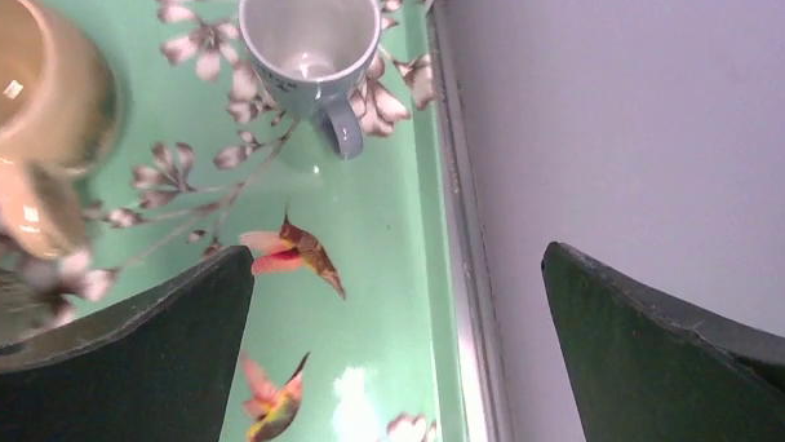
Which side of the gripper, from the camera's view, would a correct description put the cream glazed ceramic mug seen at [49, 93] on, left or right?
left
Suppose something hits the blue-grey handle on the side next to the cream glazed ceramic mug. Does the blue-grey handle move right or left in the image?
right
